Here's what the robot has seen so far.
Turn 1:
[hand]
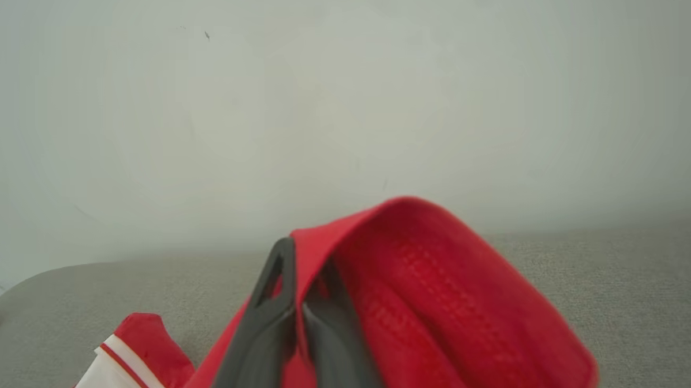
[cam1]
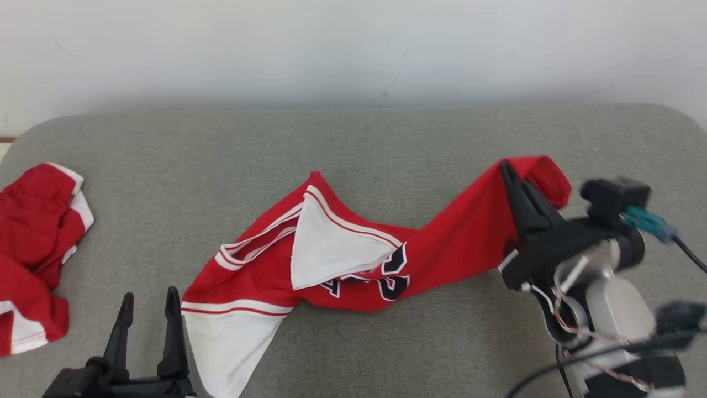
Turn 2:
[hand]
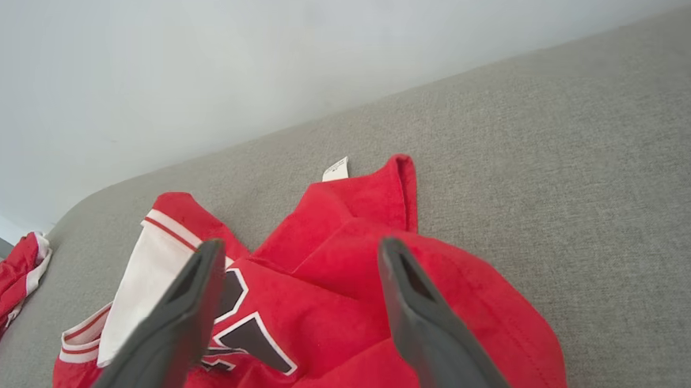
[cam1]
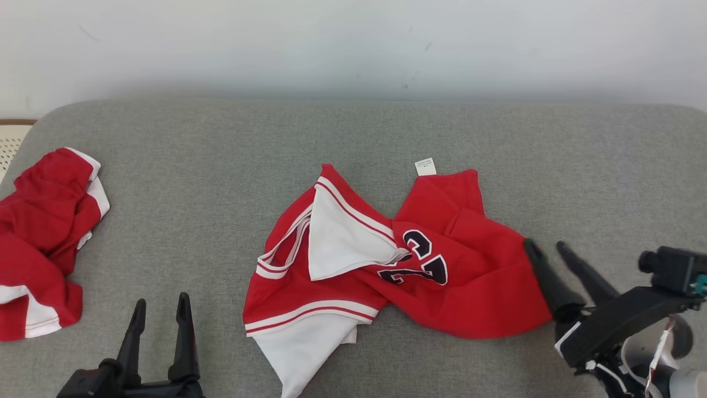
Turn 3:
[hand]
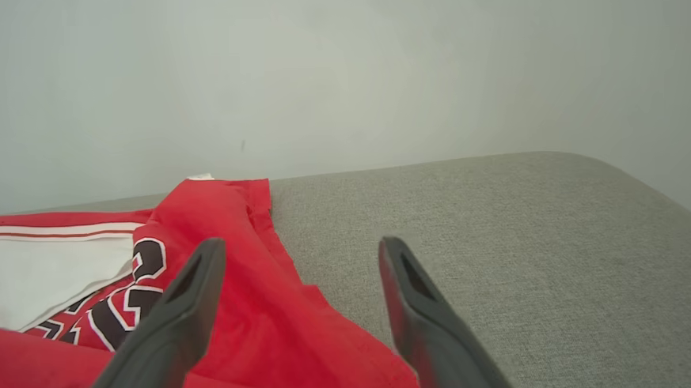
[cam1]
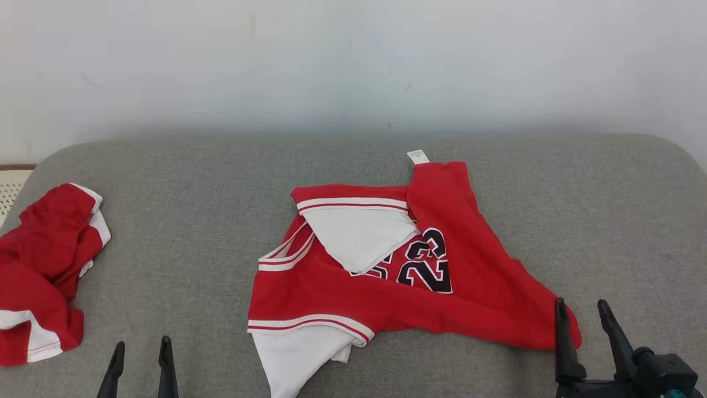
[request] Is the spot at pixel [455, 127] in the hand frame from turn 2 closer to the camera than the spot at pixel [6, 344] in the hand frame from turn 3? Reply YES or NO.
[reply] NO
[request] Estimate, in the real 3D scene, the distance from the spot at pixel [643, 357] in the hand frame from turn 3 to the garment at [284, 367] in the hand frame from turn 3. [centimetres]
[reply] 19.0 centimeters
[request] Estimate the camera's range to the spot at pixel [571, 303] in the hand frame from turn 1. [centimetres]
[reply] 28.8 centimeters
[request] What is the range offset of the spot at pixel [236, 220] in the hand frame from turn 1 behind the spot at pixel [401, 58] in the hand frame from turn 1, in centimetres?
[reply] 16.4 centimeters
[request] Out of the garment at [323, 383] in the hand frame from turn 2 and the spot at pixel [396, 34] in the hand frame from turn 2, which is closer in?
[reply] the garment at [323, 383] in the hand frame from turn 2
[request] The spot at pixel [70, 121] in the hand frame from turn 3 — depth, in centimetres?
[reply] 55.2 centimeters
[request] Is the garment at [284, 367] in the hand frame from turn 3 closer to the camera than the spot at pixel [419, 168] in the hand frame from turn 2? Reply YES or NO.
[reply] YES
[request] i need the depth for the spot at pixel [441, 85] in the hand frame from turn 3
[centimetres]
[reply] 57.1 centimeters
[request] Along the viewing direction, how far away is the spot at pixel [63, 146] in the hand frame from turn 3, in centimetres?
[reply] 56.8 centimeters
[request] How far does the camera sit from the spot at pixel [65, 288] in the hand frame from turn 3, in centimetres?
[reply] 27.2 centimeters
